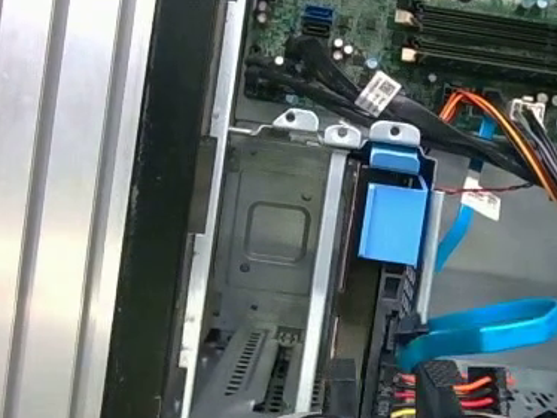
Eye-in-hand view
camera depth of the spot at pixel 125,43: 36.4 cm
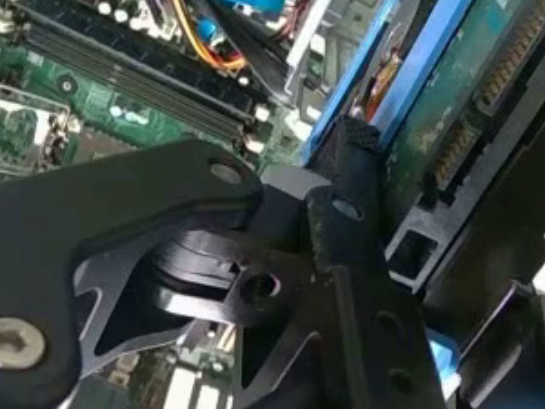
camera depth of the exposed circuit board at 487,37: 12.6 cm
